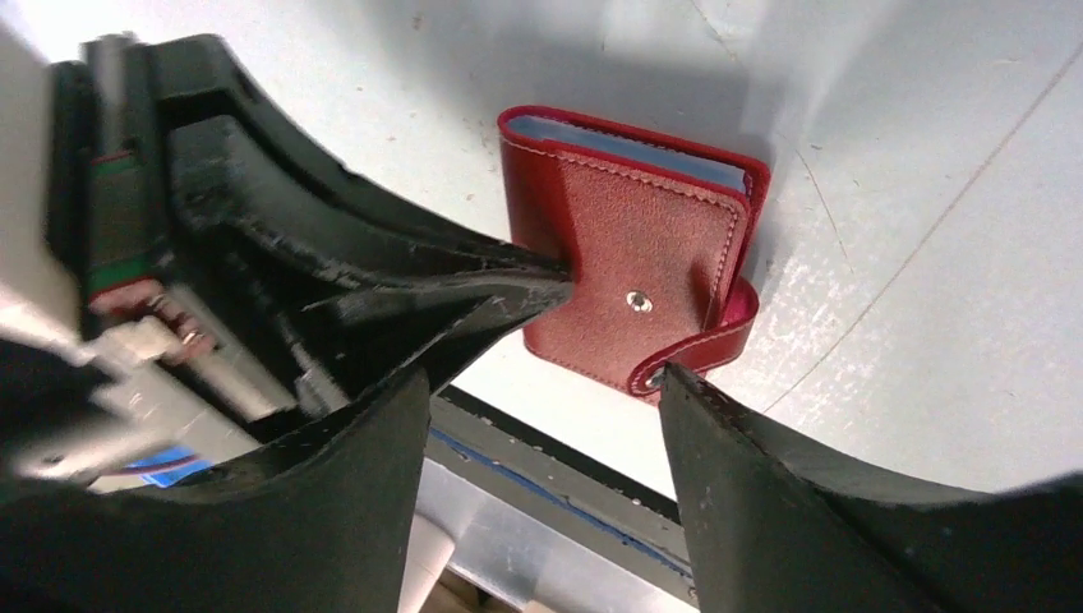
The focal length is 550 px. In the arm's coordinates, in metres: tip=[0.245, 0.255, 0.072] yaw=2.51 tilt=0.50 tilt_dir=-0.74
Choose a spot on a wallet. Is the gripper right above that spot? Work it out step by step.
Wallet: at (634, 201)
Going straight down, the gripper lands at: (610, 273)
Offset right in the image ≈ 0.005 m
Offset up in the image ≈ 0.029 m
Image right, in the arm's axes = (cos(yaw), sin(yaw)) = (cos(2.51), sin(2.51)) = (-0.807, 0.590)
Image up, in the arm's axes = (-sin(yaw), cos(yaw)) = (-0.590, -0.807)
Move = offset right × image right + offset up × image up = 0.005 × (-0.807, 0.590) + 0.029 × (-0.590, -0.807) = (-0.021, -0.020) m
Target = tip + move = (0.245, 0.255) + (-0.021, -0.020) = (0.224, 0.235) m
Distance to move = √((-0.021)² + (-0.020)²) = 0.029 m
Lined up (within 0.02 m)? 0.029 ≥ 0.02, so no
